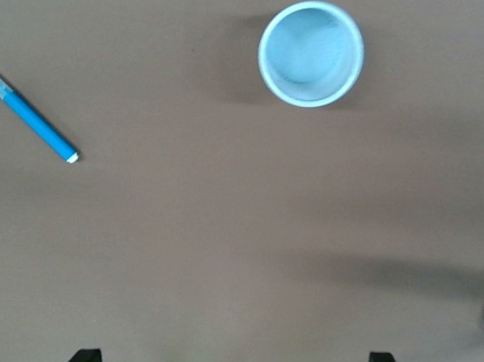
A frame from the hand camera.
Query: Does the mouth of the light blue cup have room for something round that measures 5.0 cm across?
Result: Yes
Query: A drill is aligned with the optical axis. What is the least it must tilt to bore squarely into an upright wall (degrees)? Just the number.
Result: 68
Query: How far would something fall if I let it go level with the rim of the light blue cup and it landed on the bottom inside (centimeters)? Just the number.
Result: 8.9
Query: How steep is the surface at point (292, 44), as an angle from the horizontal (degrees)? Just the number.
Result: 0
